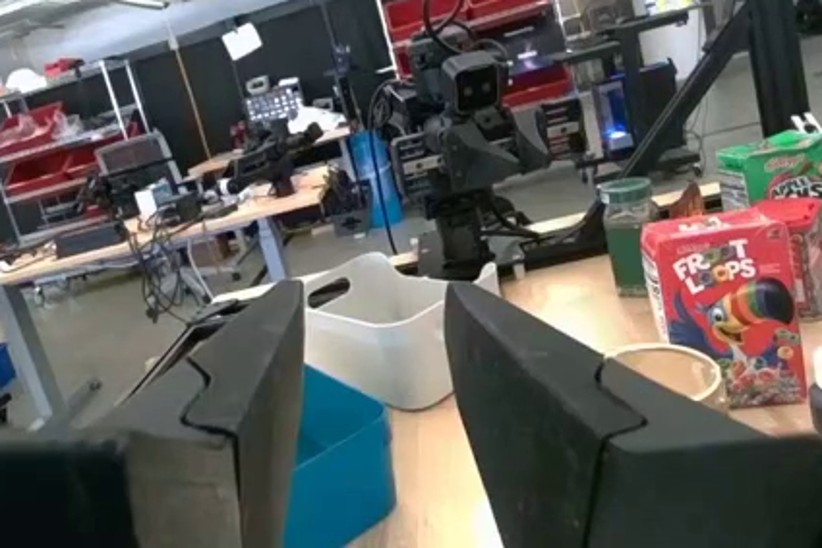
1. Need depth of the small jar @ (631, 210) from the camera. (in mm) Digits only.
579
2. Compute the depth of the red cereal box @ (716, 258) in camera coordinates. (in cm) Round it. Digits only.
40
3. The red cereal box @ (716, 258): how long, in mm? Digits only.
126
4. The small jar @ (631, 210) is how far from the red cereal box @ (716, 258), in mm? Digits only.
185
